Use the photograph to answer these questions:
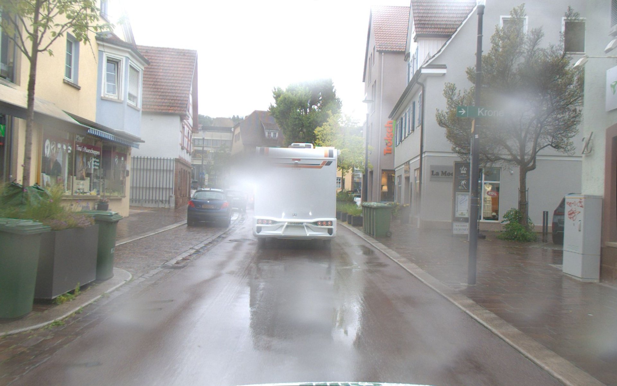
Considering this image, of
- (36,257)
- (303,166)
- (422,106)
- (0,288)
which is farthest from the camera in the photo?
(422,106)

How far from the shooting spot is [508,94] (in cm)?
1781

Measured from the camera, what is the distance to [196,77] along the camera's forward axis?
3921cm

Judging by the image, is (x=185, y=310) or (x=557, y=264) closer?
(x=185, y=310)

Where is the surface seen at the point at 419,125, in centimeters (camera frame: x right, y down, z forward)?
(485, -282, 2383)

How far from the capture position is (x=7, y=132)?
44.1ft

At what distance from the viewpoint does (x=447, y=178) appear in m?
21.6

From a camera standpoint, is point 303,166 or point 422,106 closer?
point 303,166

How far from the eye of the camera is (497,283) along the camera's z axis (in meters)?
8.64

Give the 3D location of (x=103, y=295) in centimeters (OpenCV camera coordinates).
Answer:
(-302, 144, 744)

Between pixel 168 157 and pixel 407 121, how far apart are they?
50.2ft

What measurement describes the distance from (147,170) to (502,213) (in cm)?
2177

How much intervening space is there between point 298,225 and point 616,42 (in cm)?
814

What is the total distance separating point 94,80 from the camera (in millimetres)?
18388

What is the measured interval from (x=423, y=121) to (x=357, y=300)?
15.7 metres

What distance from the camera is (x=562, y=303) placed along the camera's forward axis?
283 inches

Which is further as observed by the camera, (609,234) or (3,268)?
(609,234)

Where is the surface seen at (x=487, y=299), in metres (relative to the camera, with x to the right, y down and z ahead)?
(2.46, 1.47, 7.32)

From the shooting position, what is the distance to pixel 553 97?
1633 cm

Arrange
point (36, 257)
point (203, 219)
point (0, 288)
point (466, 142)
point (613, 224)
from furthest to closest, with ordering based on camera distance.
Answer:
1. point (203, 219)
2. point (466, 142)
3. point (613, 224)
4. point (36, 257)
5. point (0, 288)

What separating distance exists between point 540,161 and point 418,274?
46.1 ft

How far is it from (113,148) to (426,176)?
12.7m

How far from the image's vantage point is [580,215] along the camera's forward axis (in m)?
9.42
